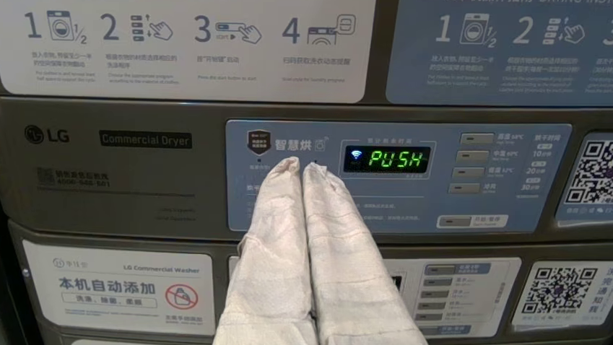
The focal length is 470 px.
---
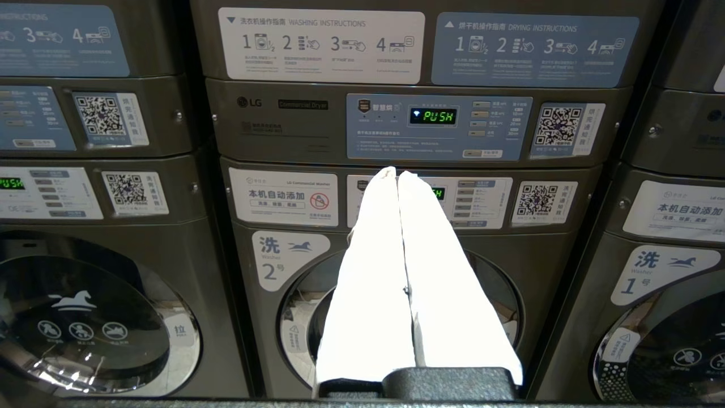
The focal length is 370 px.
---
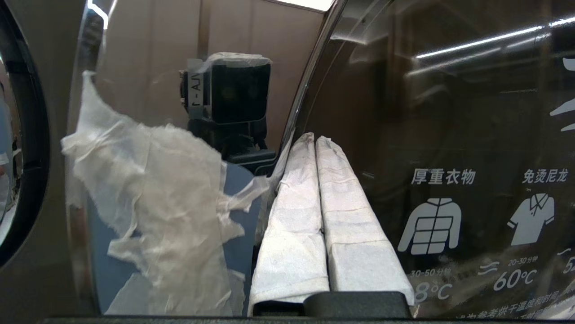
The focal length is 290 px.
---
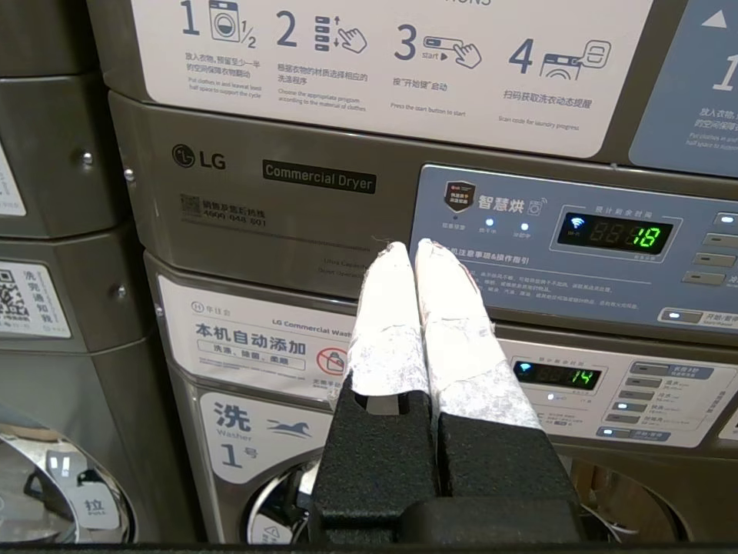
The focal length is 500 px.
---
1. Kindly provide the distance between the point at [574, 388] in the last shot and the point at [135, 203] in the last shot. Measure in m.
0.381 meters.
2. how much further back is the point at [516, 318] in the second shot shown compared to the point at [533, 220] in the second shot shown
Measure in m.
0.133 meters.
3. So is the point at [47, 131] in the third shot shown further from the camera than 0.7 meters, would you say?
No.
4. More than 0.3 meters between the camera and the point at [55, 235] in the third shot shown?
Yes.
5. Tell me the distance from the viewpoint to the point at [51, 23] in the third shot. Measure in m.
0.305 meters.
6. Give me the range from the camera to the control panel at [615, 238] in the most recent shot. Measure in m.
0.327 meters.
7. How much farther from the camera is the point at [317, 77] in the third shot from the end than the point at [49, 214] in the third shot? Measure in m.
0.176 meters.
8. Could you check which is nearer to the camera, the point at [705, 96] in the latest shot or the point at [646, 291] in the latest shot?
The point at [705, 96] in the latest shot.
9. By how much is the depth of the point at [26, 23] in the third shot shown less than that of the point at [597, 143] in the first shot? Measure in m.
0.116 meters.
